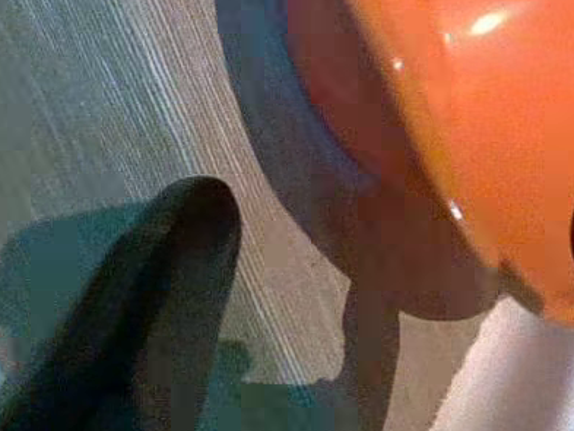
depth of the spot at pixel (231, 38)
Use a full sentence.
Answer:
From where the picture was taken, the spot at pixel (231, 38) is about 133 mm away.
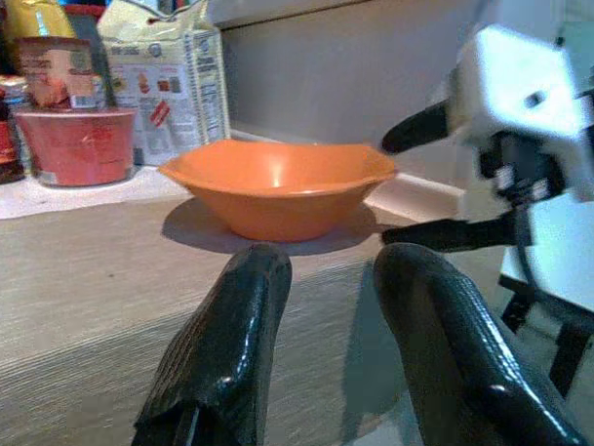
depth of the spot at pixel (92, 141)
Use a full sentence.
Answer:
From where the picture was taken, the spot at pixel (92, 141) is about 451 mm away.
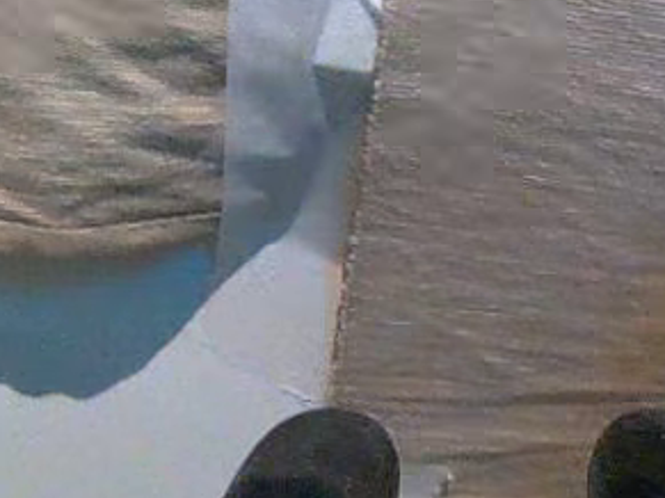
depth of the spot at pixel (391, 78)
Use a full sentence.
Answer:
From where the picture was taken, the spot at pixel (391, 78) is about 246 mm away.
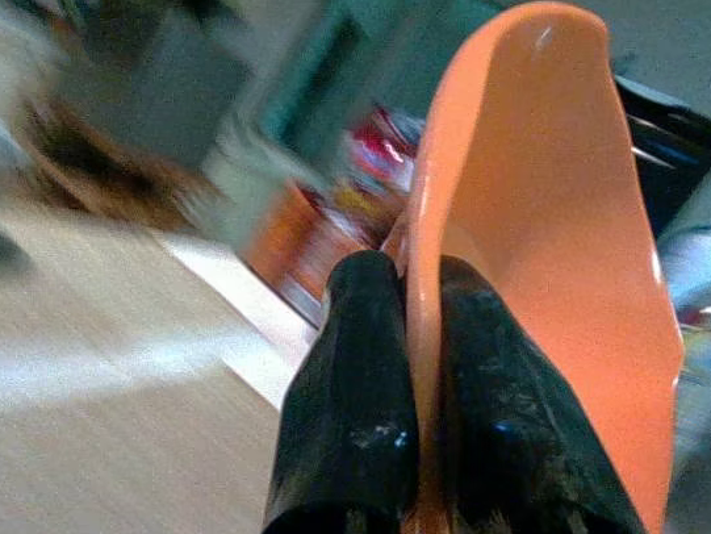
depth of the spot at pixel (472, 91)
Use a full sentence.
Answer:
From where the picture was taken, the spot at pixel (472, 91) is about 87 mm away.
